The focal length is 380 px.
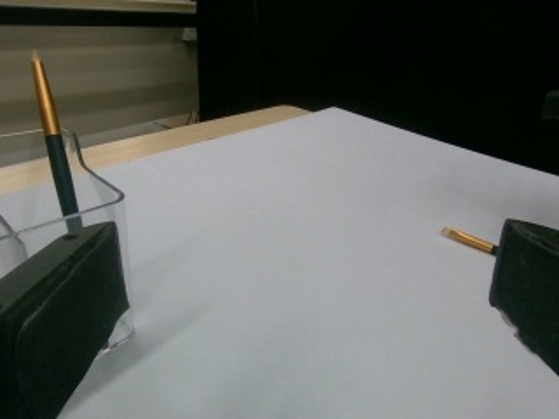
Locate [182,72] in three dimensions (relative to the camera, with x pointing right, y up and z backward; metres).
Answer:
(-0.482, 0.681, -1.859)

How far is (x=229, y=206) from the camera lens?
0.338 metres

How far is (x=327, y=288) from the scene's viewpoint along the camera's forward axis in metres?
0.261

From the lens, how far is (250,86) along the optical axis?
160.0 centimetres

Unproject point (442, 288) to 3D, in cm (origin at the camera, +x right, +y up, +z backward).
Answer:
(11.8, -5.7, -27.6)

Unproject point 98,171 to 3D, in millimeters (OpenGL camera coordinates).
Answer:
(-175, 37, -360)

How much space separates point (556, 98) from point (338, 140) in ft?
0.830

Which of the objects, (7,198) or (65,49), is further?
(65,49)

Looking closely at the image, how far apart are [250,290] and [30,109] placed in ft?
4.751

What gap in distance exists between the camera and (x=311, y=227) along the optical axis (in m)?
0.327

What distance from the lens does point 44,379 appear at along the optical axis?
0.180 ft

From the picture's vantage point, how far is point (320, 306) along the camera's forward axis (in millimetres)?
245

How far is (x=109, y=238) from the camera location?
0.241 feet

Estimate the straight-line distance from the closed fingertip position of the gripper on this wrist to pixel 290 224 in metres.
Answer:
0.214

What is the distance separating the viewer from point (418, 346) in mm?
226

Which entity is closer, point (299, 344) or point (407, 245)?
point (299, 344)

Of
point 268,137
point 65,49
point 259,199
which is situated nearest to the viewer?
point 259,199

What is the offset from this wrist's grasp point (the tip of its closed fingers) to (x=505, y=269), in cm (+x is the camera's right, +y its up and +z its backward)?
(3.8, -0.6, 3.5)

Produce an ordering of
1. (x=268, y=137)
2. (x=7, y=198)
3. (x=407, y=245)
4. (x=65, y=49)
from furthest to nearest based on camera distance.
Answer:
(x=65, y=49), (x=268, y=137), (x=407, y=245), (x=7, y=198)

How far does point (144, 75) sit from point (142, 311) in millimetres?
1687

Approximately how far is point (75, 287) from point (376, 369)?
0.186m

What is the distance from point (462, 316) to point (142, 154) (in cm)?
38.1

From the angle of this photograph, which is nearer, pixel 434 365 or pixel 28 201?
pixel 28 201

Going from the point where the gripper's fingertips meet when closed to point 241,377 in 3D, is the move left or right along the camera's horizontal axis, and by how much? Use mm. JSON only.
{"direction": "left", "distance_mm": 27}

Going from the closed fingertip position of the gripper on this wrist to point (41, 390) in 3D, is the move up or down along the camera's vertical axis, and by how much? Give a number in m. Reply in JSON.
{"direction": "down", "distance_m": 0.020}

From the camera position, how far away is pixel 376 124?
2.051ft

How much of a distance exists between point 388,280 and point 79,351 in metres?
0.243
